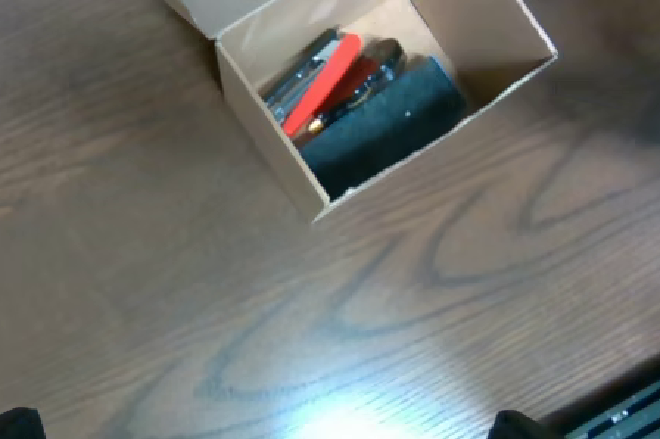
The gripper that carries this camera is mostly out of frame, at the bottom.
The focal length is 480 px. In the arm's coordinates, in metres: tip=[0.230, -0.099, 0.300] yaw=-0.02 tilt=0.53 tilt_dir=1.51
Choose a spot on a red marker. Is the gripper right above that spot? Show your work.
Red marker: pixel (341, 61)
Spot straight below the gripper: (251, 333)
Gap right in the image ≈ 0.071 m
Gap up in the image ≈ 0.227 m
Image right, in the arm's axes = (cos(yaw), sin(yaw)) = (cos(-0.02), sin(-0.02)) = (1.000, -0.020)
Image up, in the arm's axes = (-sin(yaw), cos(yaw)) = (0.020, 1.000)
Move = gap right * image right + gap up * image up = 0.071 * (1.000, -0.020) + 0.227 * (0.020, 1.000) = (0.076, 0.226) m
New position = tip + move = (0.230, -0.099) + (0.076, 0.226) = (0.306, 0.127) m
Distance to move = sqrt(0.076^2 + 0.226^2) = 0.238 m
Lined up (within 0.02 m)? 0.238 >= 0.02, so no
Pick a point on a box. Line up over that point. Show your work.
Box: pixel (482, 36)
Spot straight below the gripper: (251, 333)
Gap right in the image ≈ 0.174 m
Gap up in the image ≈ 0.234 m
Image right, in the arm's axes = (cos(yaw), sin(yaw)) = (cos(-0.02), sin(-0.02)) = (1.000, -0.020)
Image up, in the arm's axes = (-sin(yaw), cos(yaw)) = (0.020, 1.000)
Move = gap right * image right + gap up * image up = 0.174 * (1.000, -0.020) + 0.234 * (0.020, 1.000) = (0.179, 0.231) m
New position = tip + move = (0.230, -0.099) + (0.179, 0.231) = (0.409, 0.132) m
Distance to move = sqrt(0.179^2 + 0.231^2) = 0.292 m
Lined up before the move (within 0.02 m)? 0.292 >= 0.02, so no
